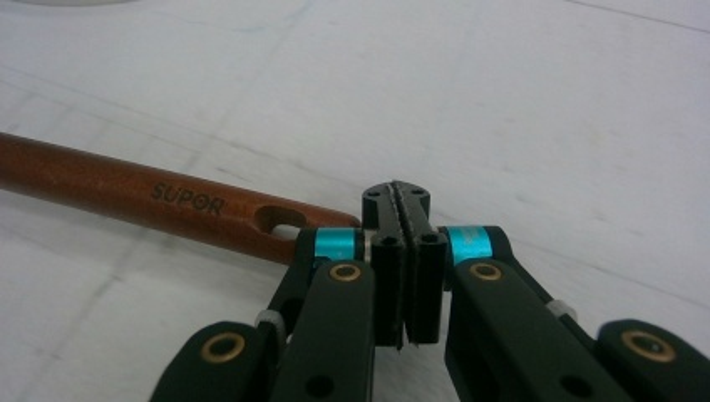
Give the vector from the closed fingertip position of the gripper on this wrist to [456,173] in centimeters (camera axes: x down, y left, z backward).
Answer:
(-1.6, -2.6, -1.2)

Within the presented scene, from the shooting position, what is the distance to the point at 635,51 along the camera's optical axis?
0.495ft

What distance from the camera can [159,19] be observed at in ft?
0.539

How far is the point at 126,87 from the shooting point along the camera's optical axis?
0.475 ft

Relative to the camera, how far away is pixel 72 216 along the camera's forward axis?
0.389 ft

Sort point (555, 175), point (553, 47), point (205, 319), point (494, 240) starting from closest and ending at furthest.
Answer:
1. point (494, 240)
2. point (205, 319)
3. point (555, 175)
4. point (553, 47)

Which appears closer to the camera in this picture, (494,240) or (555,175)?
(494,240)

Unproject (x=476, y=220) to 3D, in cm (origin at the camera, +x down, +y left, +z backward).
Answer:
(0.6, -3.9, -11.7)

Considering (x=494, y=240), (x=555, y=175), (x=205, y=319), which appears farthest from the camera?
(x=555, y=175)

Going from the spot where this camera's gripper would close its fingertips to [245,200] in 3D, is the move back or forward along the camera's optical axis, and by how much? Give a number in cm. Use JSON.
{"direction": "back", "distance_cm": 1.8}

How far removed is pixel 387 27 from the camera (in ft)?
0.523

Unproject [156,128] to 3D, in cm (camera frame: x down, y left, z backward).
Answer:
(-2.7, 7.4, -13.5)

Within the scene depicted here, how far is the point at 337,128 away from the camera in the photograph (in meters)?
0.134

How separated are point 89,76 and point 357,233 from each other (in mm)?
143

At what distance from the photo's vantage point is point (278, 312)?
67 millimetres

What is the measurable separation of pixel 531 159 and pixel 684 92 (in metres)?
0.072

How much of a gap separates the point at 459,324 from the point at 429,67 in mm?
112

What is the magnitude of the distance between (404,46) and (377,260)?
0.114 m

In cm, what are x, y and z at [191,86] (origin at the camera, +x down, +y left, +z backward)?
(-4.6, 6.5, -14.5)

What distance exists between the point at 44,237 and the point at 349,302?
11.4 centimetres

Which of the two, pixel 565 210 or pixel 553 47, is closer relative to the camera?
pixel 565 210

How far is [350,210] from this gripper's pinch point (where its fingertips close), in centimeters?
1.2

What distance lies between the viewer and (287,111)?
0.138 m

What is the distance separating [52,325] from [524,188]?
0.150 meters

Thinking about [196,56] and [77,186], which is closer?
[77,186]

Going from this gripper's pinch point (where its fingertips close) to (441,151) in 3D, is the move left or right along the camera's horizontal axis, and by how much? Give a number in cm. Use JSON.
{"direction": "right", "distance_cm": 2.2}

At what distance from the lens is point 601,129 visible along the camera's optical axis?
13.2 centimetres
